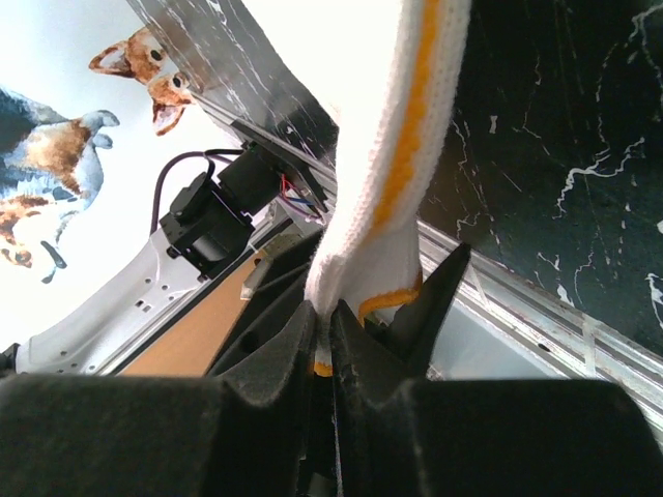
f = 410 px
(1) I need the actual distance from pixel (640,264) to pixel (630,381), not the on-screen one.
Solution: Roughly 9.0 cm.
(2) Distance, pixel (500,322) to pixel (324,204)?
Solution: I'd say 22.3 cm.
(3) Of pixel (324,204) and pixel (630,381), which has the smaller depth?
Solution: The nearer one is pixel (630,381).
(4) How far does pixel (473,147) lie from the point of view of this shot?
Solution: Close to 14.6 cm.
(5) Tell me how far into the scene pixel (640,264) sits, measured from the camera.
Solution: 12.0 cm, roughly.
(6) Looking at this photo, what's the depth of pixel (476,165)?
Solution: It's roughly 15.3 cm from the lens.
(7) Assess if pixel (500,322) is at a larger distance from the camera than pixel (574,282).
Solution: yep
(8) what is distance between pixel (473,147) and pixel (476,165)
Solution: Looks like 0.9 cm.
